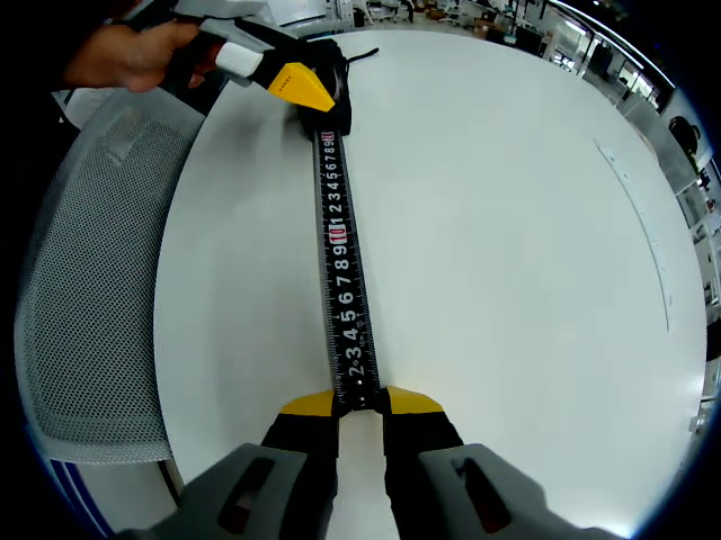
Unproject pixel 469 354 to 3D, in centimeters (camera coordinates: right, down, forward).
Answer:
(6.2, 4.6, 12.8)

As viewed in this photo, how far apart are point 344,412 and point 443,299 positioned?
0.282 ft

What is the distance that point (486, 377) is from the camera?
0.404 ft

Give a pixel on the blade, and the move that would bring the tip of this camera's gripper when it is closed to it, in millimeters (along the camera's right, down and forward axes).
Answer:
[339,246], offset (-19, -80, 9)

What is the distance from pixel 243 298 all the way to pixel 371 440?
12.2 cm

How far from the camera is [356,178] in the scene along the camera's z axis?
16.8 cm

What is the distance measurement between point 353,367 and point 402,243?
0.082 m

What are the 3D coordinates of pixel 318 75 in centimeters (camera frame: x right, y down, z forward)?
(-3.7, -15.9, 13.3)

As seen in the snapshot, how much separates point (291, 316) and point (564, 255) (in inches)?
8.29

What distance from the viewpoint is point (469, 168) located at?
16.7 cm

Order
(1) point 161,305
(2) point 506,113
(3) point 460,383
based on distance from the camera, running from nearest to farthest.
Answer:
(3) point 460,383 < (1) point 161,305 < (2) point 506,113

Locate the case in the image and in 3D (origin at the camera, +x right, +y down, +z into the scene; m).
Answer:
[330, 78], at (-0.027, -0.158, 0.136)

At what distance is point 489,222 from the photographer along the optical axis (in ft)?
0.498

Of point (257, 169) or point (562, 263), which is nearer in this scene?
point (562, 263)

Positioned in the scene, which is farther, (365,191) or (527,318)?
(365,191)

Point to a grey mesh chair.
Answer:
(100, 293)

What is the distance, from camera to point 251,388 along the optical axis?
5.07 inches

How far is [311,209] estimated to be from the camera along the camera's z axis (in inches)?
6.40

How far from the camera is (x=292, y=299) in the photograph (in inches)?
5.69

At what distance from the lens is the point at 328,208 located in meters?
0.141
